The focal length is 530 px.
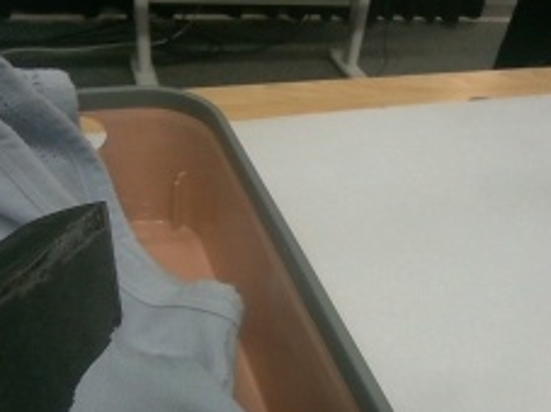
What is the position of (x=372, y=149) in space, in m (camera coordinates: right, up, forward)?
(0.081, 0.047, 0.430)

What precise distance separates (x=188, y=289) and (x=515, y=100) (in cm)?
45.7

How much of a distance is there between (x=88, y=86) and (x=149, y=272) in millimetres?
1609

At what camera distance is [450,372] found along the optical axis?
267 mm

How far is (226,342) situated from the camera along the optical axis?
0.20 meters

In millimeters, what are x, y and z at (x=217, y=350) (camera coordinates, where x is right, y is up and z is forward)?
(-21, -54, 198)

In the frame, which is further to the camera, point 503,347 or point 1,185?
point 503,347

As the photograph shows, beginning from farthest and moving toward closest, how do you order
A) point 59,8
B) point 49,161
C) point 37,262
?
point 59,8 → point 49,161 → point 37,262

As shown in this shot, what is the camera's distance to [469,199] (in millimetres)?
389

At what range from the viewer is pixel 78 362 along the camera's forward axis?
0.261 ft

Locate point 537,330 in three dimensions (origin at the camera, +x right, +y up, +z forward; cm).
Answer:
(15.3, -7.3, 29.3)

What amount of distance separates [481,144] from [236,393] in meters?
0.32

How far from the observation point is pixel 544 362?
27.6cm

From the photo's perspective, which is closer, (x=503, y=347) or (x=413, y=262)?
(x=503, y=347)

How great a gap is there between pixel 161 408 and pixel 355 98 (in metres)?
0.43

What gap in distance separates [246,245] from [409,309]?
4.40 inches

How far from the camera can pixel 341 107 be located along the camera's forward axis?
52.1 centimetres

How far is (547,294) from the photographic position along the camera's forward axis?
1.040 feet

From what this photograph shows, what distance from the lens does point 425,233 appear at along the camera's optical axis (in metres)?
0.35

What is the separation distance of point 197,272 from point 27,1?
199.8 centimetres

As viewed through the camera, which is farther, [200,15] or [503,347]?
[200,15]

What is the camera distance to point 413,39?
2.33 meters

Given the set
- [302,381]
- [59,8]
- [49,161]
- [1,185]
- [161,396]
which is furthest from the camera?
[59,8]
